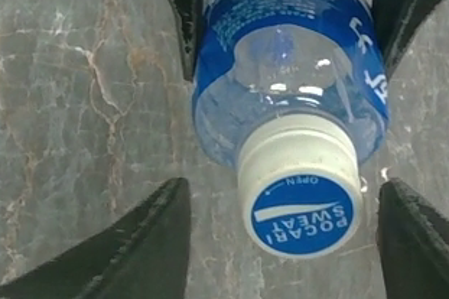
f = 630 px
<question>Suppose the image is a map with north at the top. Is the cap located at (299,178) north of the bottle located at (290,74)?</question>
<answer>No.</answer>
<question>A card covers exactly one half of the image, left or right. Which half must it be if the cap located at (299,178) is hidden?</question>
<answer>Right.</answer>
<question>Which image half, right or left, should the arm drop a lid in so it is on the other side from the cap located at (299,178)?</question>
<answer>Left.</answer>
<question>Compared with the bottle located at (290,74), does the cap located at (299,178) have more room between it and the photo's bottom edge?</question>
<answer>No.</answer>
